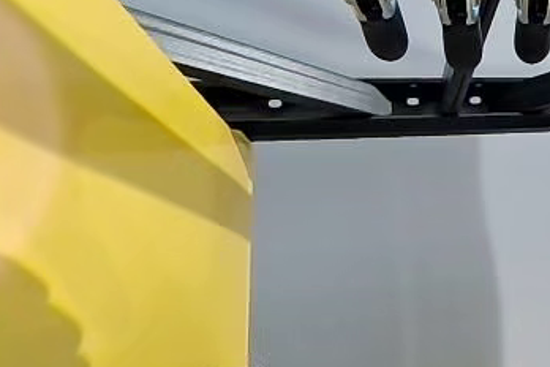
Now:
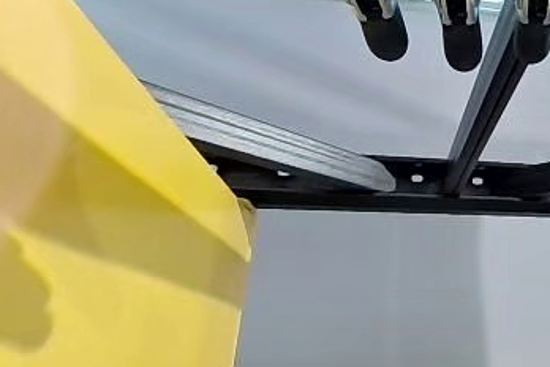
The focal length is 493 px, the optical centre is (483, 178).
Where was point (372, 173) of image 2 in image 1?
[366, 96]
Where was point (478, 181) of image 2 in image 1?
[475, 99]
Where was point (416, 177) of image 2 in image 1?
[412, 100]
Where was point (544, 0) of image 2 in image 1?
on the gripper
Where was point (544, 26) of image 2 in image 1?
on the gripper
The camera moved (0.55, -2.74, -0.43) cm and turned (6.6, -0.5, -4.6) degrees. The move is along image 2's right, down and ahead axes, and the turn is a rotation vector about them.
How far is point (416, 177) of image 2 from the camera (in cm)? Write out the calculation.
Match in image 1: (412, 100)
Lens distortion: small
With the camera's turn undone = (412, 100) rotated by (-6.6, 0.5, 4.6) degrees = (421, 152)
Disparity in y = 152 - 177 = -25 px
Pixels from centre = 152 - 178 = -26 px
Depth = (focal length * move down - pixels from centre * move ahead) / disparity = (493 * (-2.74) - (-26) * (-0.43)) / (-25) = (-1350.82 - 11.18) / (-25) = -1362 / (-25) = 54.5 cm
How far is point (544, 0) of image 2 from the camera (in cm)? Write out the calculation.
Match in image 1: it moves with the camera, so can't triangulate
Depth: about 18.2 cm
